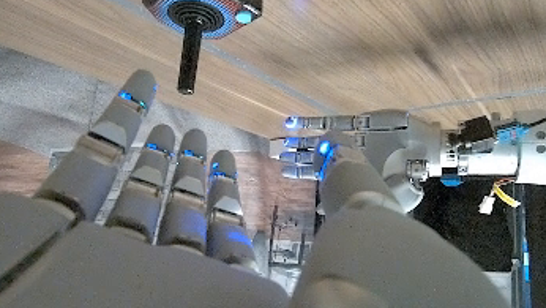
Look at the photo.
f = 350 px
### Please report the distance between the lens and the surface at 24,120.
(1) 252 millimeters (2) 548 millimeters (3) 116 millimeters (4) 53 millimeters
2

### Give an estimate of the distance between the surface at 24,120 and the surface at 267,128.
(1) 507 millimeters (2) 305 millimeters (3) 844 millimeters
1

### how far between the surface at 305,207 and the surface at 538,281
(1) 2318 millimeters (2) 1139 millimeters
2

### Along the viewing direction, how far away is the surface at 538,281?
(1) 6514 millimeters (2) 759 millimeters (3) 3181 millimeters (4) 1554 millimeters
4

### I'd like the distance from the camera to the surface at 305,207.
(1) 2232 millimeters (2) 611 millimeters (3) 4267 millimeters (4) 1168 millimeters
4

